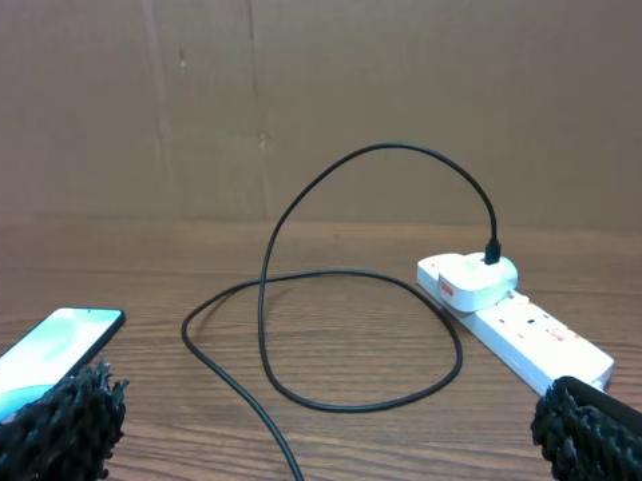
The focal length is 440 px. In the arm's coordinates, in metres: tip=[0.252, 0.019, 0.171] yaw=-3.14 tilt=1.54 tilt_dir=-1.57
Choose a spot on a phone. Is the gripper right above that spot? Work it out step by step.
Phone: at (59, 346)
Going straight down, the gripper lands: below the picture
Error right in the picture ≈ -0.252 m
Error up in the picture ≈ 0.226 m
Picture right, in the arm's axes = (cos(yaw), sin(yaw)) = (cos(-3.14), sin(-3.14)) = (-1.000, -0.002)
Picture up, in the arm's axes = (-sin(yaw), cos(yaw)) = (0.002, -1.000)
Move = error right · picture right + error up · picture up = -0.252 · (-1.000, -0.002) + 0.226 · (0.002, -1.000) = (0.252, -0.225) m
New position = tip + move = (0.252, 0.019) + (0.252, -0.225) = (0.504, -0.206) m
Length of the move = √(0.252² + (-0.225)²) = 0.338 m
Lined up (within 0.02 m)? 0.338 ≥ 0.02, so no
